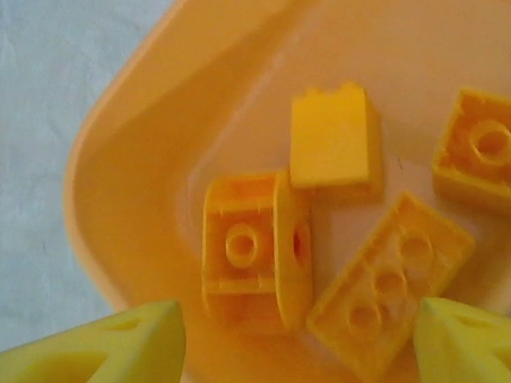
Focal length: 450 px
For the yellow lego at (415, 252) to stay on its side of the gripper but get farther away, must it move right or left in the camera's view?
Right

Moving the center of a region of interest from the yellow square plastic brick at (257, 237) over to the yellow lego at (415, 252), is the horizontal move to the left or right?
Right

